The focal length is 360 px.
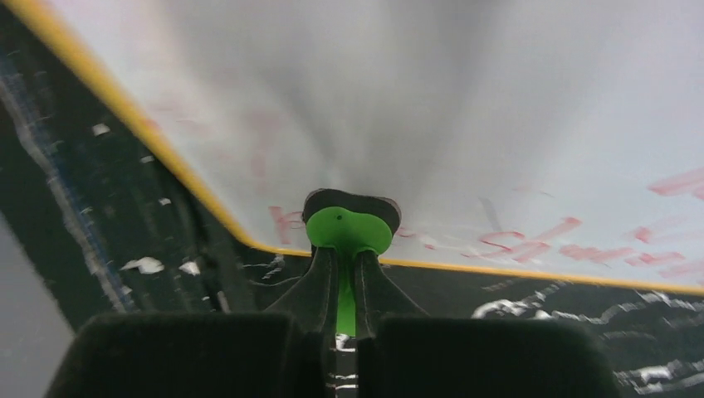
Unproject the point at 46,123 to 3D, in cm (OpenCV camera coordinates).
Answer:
(-17.7, -4.6, 20.6)

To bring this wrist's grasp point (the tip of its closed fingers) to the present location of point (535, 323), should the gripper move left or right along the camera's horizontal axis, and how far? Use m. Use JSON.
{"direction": "right", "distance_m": 0.025}

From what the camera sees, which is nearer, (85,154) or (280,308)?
(280,308)

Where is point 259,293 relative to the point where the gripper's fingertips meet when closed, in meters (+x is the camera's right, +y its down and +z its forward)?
(-0.053, 0.041, 0.084)

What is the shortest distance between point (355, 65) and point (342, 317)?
70mm

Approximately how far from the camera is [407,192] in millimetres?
135

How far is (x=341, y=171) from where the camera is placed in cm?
12.6

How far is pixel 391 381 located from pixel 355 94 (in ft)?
0.274

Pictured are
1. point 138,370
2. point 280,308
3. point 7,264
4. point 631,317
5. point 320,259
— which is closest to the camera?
point 138,370

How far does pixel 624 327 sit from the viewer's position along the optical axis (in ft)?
0.680

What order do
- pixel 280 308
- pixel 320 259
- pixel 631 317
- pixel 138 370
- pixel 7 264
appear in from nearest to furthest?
pixel 138 370 < pixel 280 308 < pixel 320 259 < pixel 631 317 < pixel 7 264

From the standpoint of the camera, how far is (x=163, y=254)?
234mm

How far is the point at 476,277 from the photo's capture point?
0.207 metres

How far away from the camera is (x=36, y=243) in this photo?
0.238 meters

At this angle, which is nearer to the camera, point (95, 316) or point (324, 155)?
point (324, 155)

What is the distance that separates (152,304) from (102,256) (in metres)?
0.046

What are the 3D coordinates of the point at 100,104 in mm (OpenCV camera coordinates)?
(-140, -55, 199)

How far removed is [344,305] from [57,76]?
205 millimetres

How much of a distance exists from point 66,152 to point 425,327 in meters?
0.255

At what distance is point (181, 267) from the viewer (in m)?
0.237

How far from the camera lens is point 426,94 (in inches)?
4.05

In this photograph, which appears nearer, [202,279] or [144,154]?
[144,154]

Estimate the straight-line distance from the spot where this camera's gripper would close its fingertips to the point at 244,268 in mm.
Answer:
102

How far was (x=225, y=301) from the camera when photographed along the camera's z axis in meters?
0.244

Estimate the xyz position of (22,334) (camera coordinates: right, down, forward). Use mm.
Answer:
(-256, 102, 276)

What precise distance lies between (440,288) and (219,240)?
0.454 feet

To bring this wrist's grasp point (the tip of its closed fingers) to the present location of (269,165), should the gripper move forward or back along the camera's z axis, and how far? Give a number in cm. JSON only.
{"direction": "back", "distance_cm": 1.9}
